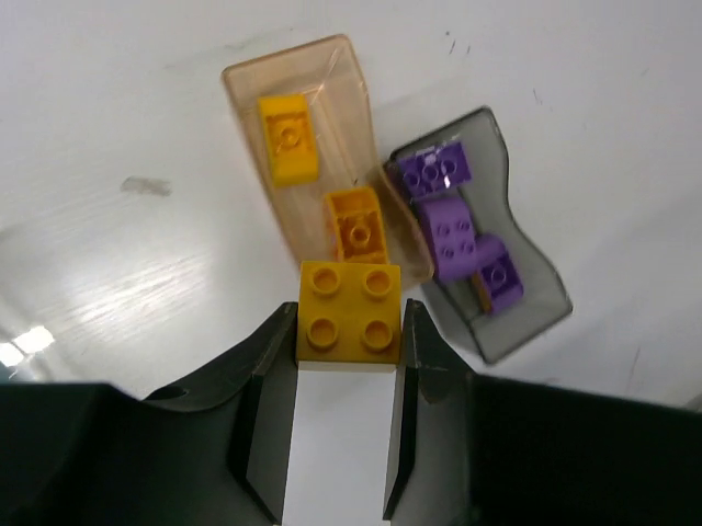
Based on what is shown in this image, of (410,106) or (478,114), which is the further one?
(410,106)

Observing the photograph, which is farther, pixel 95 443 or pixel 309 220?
pixel 309 220

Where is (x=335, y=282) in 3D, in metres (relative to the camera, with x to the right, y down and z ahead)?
(-0.005, 0.005, 0.136)

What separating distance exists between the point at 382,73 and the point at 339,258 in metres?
0.152

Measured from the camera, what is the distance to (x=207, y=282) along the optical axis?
0.998 feet

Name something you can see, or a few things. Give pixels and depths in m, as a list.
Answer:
- dark grey bin [491, 202]: 0.325 m
- yellow four-stud brick [349, 312]: 0.132 m
- orange bin [247, 88]: 0.272 m

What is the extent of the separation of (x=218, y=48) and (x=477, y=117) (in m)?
0.184

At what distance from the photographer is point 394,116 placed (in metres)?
0.333

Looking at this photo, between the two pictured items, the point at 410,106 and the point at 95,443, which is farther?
the point at 410,106

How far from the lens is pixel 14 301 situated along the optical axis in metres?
0.274

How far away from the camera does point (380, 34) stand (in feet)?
1.070

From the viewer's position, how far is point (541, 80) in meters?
0.364

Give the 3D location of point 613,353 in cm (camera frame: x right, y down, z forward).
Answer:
(24.6, 8.1, 40.0)

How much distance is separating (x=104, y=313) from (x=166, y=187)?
9.5 cm

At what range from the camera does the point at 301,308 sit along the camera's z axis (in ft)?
0.433

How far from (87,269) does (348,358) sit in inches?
9.28

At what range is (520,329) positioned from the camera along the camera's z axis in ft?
1.029

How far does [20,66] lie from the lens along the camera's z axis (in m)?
0.268
